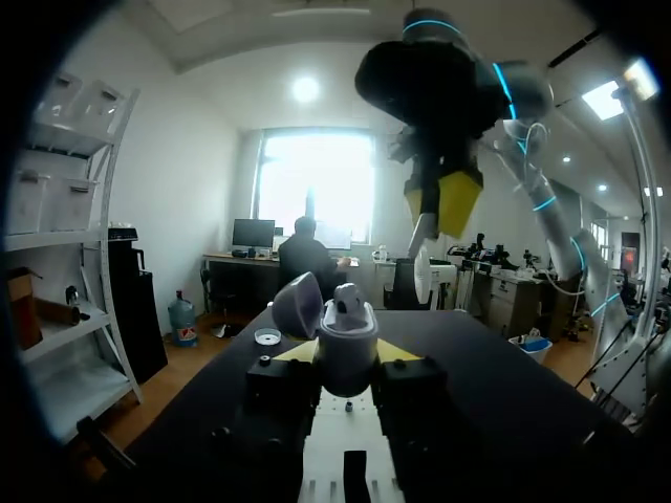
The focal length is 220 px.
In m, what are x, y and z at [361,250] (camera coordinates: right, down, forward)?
(0.190, -0.068, 2.696)

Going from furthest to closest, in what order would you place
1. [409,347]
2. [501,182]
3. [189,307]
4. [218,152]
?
[501,182] > [218,152] > [189,307] > [409,347]

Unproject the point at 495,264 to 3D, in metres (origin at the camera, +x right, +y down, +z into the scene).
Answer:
(1.418, 0.077, 1.746)

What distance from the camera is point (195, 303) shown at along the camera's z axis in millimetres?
2012

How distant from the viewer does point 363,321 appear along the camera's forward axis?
0.091 metres

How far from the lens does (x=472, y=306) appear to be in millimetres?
2057

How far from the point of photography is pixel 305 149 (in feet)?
8.951

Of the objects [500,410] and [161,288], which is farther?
[161,288]

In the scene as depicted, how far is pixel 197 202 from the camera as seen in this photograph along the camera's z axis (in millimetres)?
1955

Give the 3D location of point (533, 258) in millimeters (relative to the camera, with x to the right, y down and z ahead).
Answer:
(2251, 22, 1942)

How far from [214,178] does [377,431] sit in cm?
279.9

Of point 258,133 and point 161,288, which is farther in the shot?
point 258,133

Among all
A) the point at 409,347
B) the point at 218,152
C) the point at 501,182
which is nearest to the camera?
the point at 409,347

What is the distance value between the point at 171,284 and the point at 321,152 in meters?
2.413

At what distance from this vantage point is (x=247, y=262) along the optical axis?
2.067 meters

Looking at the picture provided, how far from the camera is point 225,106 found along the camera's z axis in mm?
1920

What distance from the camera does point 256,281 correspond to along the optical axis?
2632mm

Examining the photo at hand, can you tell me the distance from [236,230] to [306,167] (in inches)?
48.47

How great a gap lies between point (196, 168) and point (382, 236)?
2.378m

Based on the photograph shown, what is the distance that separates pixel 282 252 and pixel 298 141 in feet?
6.035

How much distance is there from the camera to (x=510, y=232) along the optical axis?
2.482 metres

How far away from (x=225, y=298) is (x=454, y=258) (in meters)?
2.528

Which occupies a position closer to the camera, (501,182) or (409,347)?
(409,347)
